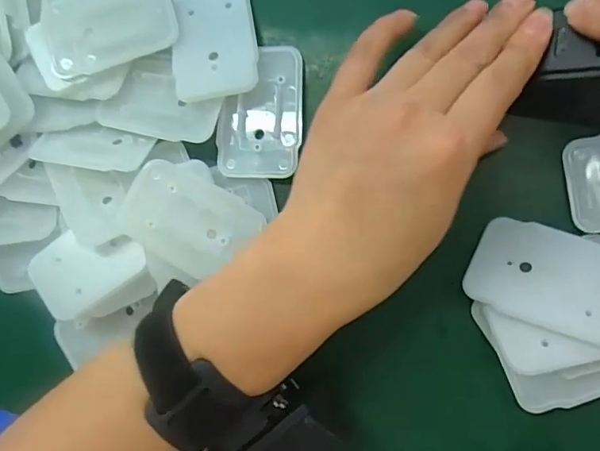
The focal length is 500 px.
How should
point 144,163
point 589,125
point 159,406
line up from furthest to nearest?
point 144,163 > point 589,125 > point 159,406

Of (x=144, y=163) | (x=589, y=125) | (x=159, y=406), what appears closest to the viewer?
(x=159, y=406)

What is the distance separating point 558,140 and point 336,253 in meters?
0.125

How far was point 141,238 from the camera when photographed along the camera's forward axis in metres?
0.251

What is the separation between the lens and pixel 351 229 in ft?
0.622

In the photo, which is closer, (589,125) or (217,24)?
(589,125)

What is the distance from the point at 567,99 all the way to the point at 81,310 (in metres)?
0.258

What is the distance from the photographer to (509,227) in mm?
233

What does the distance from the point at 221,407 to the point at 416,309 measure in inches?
4.08

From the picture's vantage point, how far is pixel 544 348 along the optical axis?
0.216 meters

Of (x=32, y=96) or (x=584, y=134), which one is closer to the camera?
(x=584, y=134)

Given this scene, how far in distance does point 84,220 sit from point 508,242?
0.694 ft

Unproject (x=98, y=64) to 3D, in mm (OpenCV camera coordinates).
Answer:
(-105, -83, 259)

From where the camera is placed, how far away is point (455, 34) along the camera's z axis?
21.3cm

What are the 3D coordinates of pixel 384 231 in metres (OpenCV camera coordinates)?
(0.032, 0.002, 0.188)

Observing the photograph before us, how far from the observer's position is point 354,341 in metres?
0.244

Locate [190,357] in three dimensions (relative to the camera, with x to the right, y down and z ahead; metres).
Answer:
(-0.044, 0.053, 0.198)

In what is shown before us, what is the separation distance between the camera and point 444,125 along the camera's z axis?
18.1 centimetres

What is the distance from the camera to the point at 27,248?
0.949 ft

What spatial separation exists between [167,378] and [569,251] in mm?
181

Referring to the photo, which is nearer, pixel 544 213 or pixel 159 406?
pixel 159 406

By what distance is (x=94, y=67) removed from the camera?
259 mm

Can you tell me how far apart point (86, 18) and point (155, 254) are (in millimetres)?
128
